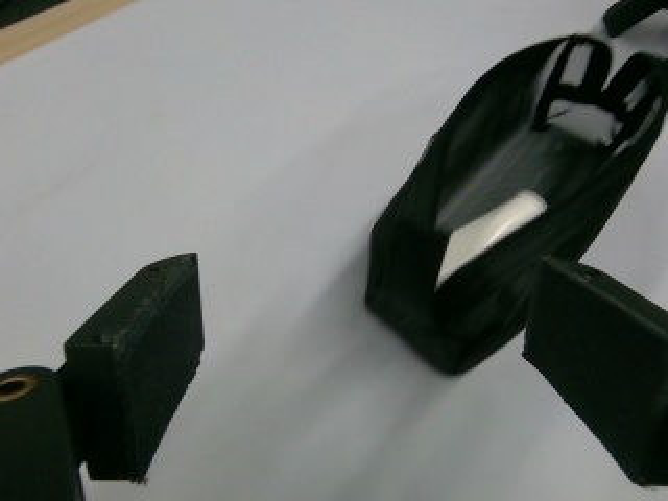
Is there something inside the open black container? Yes, there is something inside it.
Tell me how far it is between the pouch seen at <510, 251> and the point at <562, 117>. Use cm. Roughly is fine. about 18 cm
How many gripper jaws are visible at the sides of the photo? Two jaws.
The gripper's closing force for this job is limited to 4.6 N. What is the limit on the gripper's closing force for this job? The closing force is limited to 4.6 N.
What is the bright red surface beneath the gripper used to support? The surface is not bright red but whitish-grey, and it supports a black open container.
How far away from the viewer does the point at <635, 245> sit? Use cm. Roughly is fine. about 25 cm
